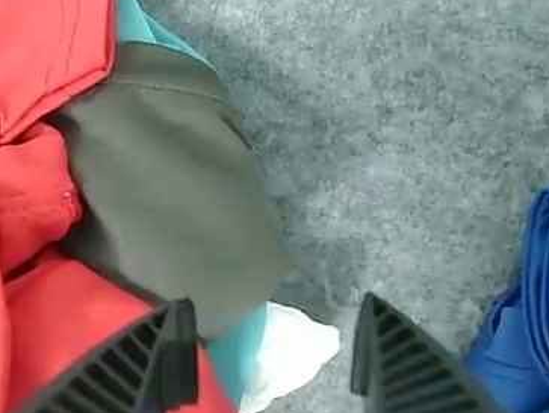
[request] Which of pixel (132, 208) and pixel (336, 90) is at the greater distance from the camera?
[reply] pixel (336, 90)
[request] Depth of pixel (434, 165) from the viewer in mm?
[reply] 254 mm
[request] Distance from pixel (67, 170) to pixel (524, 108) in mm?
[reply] 165 mm
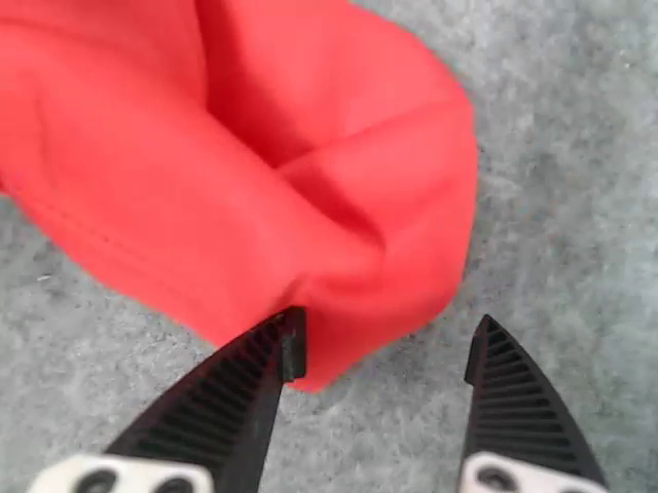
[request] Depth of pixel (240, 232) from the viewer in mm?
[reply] 124 mm
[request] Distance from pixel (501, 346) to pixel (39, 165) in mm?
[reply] 123 mm
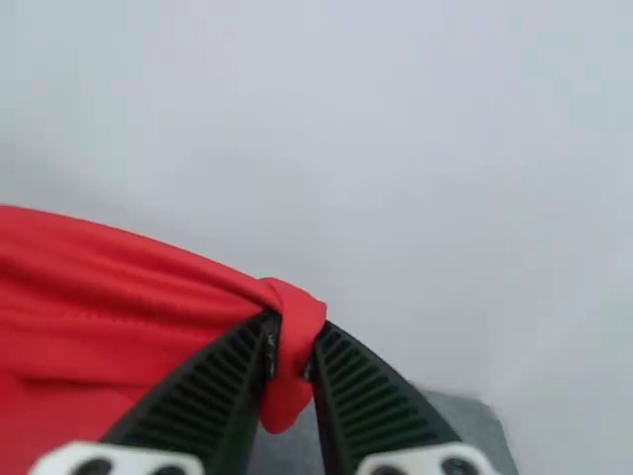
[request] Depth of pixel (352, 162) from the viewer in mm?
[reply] 392 mm
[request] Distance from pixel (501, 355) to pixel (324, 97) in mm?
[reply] 421 mm
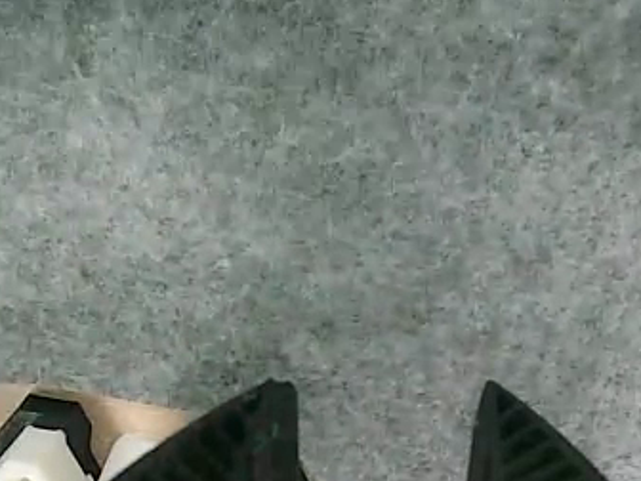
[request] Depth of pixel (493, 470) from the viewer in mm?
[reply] 111 mm
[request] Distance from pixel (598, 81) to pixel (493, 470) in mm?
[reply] 103 mm
